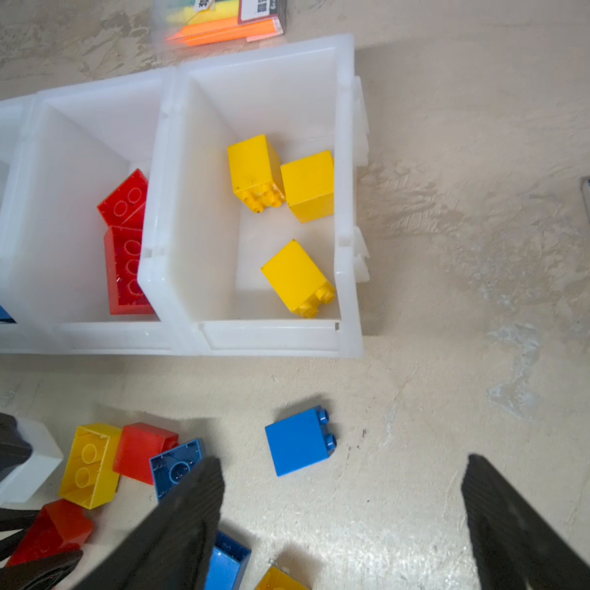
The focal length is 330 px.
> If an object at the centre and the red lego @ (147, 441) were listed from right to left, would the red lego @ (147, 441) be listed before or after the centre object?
after
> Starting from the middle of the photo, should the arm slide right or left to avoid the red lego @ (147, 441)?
right
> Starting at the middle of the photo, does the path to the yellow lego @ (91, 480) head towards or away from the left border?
towards
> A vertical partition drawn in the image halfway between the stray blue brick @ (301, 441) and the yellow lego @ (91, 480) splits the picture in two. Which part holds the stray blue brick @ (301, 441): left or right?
right
